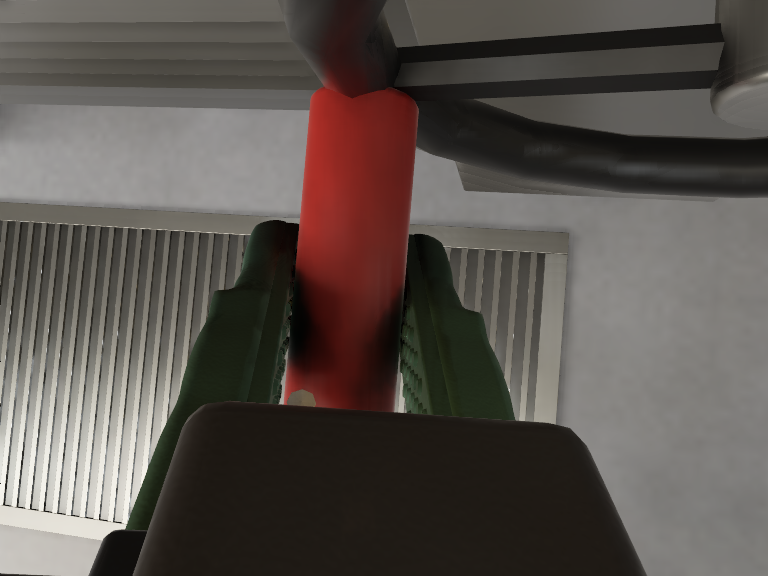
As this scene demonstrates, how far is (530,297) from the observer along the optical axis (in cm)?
60.7

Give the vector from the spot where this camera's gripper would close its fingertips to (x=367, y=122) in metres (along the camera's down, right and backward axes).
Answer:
(-0.026, 0.006, 0.034)

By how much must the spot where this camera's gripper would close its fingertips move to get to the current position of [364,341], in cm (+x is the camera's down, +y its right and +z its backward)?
(1.8, 0.5, 3.6)

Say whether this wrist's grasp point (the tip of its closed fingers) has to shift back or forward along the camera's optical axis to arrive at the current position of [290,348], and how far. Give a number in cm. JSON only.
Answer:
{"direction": "back", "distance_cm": 2.9}

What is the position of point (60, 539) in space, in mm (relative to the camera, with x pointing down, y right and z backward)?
(260, -335, -683)

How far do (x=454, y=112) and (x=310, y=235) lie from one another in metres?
0.054

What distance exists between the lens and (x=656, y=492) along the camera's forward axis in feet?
1.905

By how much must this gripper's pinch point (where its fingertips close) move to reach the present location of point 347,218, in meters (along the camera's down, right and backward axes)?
(-0.006, 0.002, 0.035)

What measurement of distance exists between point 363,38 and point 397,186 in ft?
0.112

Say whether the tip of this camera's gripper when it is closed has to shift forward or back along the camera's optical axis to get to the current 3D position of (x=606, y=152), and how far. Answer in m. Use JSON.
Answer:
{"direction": "forward", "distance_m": 0.021}

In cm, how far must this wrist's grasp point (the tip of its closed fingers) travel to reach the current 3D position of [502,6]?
10.5

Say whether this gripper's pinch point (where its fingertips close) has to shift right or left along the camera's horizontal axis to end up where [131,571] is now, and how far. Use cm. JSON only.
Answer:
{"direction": "left", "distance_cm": 1.7}

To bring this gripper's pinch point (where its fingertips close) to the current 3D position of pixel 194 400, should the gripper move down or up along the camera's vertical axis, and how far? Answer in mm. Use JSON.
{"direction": "down", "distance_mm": 24}

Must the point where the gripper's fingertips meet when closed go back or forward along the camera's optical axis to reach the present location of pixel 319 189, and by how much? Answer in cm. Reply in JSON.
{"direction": "back", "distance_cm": 3.3}

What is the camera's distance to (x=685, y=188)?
194 millimetres

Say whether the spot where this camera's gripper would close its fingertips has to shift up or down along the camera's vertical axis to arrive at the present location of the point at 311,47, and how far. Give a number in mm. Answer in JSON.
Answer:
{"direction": "up", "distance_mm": 33}

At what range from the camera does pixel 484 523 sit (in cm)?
4.2

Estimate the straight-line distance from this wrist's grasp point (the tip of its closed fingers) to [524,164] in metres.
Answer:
0.058

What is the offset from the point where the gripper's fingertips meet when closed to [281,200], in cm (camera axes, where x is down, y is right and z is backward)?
(-8.0, -9.3, -49.3)
